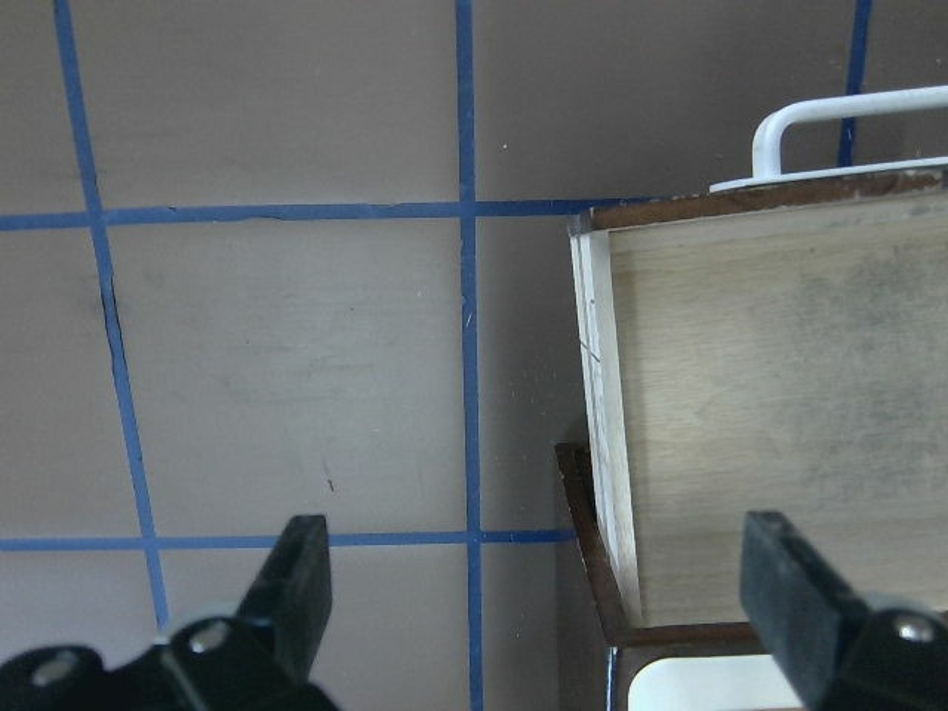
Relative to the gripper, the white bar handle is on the right.
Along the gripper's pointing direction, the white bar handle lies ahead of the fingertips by 16.7 centimetres.
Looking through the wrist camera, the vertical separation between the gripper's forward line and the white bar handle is 11.6 centimetres up.
